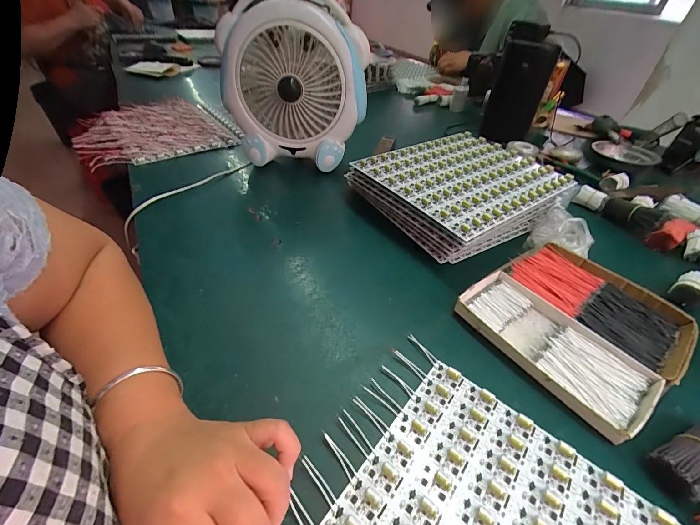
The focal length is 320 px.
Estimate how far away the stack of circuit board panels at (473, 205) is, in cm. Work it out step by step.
Edge pixels: (344, 175), (576, 186)
Real size ≈ 39.2 cm
Size in pixels = √((576 − 344)² + (186 − 175)²) = 232 px
Depth = focal length × real size ÷ size in pixels = 320 × 39.2 ÷ 232 = 54.1 cm
